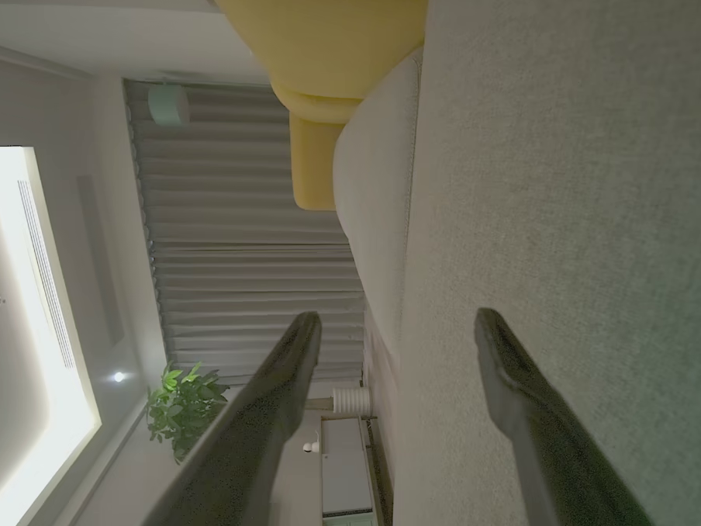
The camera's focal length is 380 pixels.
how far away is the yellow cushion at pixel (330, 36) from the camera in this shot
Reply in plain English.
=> The yellow cushion at pixel (330, 36) is at a depth of 0.71 meters.
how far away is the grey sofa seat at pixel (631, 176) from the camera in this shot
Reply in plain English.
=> The grey sofa seat at pixel (631, 176) is at a depth of 0.11 meters.
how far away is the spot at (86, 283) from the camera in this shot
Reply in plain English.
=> The spot at (86, 283) is at a depth of 3.37 meters.
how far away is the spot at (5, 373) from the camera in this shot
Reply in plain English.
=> The spot at (5, 373) is at a depth of 2.53 meters.
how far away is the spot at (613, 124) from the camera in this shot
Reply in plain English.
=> The spot at (613, 124) is at a depth of 0.12 meters.
